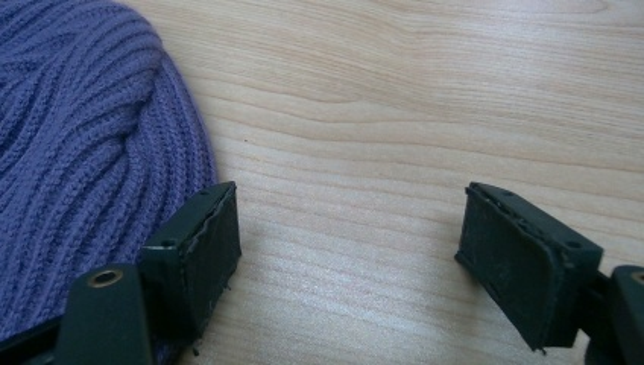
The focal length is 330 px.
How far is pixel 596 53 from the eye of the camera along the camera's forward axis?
0.142m

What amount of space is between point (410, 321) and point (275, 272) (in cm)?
4.1

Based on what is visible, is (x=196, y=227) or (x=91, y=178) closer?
(x=196, y=227)

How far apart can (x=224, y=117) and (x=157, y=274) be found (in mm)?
79

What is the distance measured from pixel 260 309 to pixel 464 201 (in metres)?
0.073

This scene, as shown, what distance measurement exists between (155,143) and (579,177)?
0.142m

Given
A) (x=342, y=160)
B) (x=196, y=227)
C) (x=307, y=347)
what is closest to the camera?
(x=196, y=227)

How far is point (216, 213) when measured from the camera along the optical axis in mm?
75

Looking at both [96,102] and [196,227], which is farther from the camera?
[96,102]

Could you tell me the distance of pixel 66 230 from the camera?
9.4cm

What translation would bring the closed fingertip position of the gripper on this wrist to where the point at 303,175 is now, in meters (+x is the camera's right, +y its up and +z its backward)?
(-0.015, 0.009, -0.003)

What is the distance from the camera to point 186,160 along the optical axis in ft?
0.341

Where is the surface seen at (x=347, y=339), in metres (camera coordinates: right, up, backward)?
(0.007, -0.043, -0.090)

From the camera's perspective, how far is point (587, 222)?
0.106 m

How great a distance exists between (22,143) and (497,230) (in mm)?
131

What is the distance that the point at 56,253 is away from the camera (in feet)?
0.284

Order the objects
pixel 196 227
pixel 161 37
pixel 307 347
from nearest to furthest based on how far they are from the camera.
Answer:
1. pixel 196 227
2. pixel 307 347
3. pixel 161 37

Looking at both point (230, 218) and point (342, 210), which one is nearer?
point (230, 218)

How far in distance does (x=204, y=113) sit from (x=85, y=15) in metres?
0.049

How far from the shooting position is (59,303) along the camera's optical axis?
80 millimetres

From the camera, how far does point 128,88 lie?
112 mm

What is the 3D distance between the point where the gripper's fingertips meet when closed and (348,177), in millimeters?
9

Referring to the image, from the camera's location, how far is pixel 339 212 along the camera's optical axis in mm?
109

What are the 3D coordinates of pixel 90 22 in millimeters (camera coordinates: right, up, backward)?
(-78, 54, -111)

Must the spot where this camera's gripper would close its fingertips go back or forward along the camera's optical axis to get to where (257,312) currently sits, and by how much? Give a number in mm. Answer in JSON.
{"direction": "back", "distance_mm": 19}

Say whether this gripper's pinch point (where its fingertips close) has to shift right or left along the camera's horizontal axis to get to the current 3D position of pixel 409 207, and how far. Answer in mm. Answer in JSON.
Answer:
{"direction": "right", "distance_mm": 20}

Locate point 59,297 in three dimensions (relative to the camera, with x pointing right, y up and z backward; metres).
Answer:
(-0.064, -0.028, -0.080)
